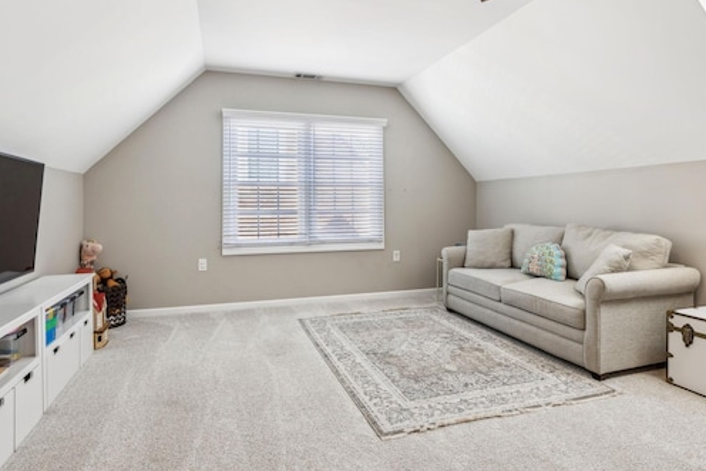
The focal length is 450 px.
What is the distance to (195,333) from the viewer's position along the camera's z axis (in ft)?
13.0

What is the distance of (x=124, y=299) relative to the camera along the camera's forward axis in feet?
13.8

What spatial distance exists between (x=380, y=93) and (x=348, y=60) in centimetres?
98

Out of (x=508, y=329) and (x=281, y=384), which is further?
(x=508, y=329)

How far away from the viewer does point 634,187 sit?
3.65m

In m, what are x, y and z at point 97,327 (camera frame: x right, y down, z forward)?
(-1.99, 0.71, 3.59)

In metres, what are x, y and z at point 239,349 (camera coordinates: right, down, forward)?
(-0.88, 0.88, 3.57)

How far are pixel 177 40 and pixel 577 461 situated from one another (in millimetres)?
3615

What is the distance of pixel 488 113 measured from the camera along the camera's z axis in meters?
4.38

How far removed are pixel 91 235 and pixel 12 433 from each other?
2610 mm

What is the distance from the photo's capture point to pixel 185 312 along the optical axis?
4.66 metres

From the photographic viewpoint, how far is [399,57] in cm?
423

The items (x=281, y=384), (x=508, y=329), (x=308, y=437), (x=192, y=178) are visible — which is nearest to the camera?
(x=308, y=437)

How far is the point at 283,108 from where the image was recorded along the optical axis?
485cm

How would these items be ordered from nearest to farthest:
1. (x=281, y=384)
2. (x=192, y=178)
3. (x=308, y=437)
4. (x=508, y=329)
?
(x=308, y=437)
(x=281, y=384)
(x=508, y=329)
(x=192, y=178)

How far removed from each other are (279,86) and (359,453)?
3869 millimetres

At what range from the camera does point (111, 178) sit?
4.41 metres

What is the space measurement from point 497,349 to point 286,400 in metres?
1.69

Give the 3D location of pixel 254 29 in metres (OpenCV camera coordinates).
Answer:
(-0.80, -1.68, 3.57)

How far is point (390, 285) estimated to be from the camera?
538 cm

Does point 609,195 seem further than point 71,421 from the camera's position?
Yes

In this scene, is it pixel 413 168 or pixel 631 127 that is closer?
pixel 631 127

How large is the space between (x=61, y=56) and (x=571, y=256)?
3.86 metres
